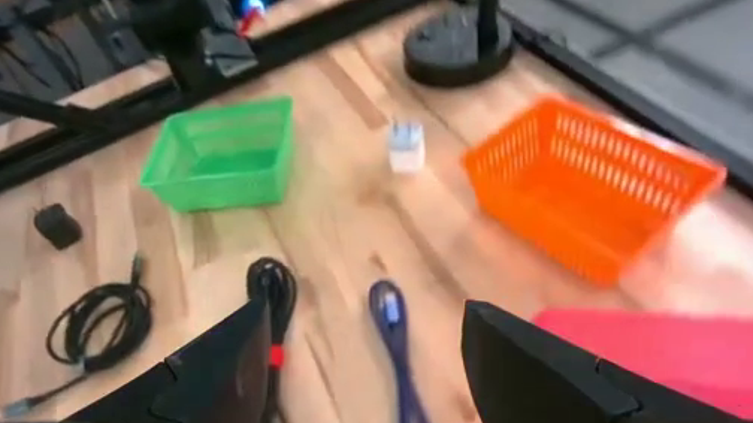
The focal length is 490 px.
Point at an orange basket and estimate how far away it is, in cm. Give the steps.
Pixel: (581, 180)
Edge pixels: (507, 125), (665, 230)
Size in the image = sqrt((665 - 507)^2 + (230 - 125)^2) = 190 px
Actual size ≈ 14.8 cm
Depth = focal length * actual size / size in the image = 490 * 14.8 / 190 = 38.2 cm
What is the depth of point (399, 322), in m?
0.378
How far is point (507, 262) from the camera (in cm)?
39.5
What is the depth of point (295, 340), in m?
0.399
